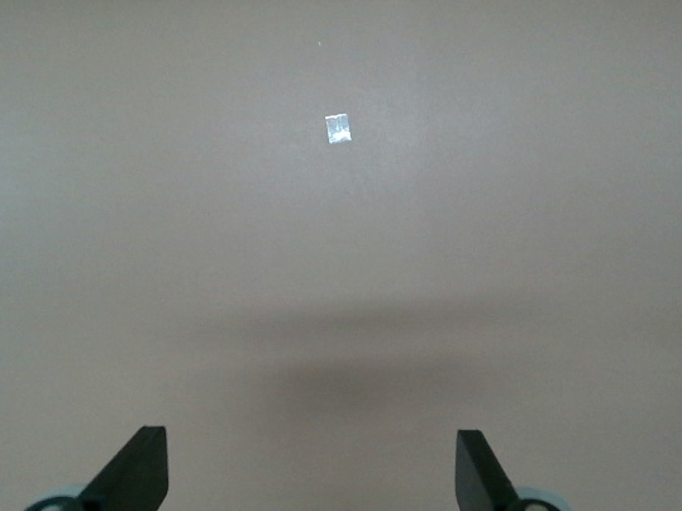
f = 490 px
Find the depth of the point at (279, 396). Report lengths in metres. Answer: 0.577 m
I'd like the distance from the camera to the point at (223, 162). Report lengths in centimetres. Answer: 54.3 cm
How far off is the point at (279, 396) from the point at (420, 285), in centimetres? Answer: 21.1 cm
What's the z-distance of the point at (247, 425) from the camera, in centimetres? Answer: 58.4 cm
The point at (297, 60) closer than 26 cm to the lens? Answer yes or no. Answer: no
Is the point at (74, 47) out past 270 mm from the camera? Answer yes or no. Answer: yes
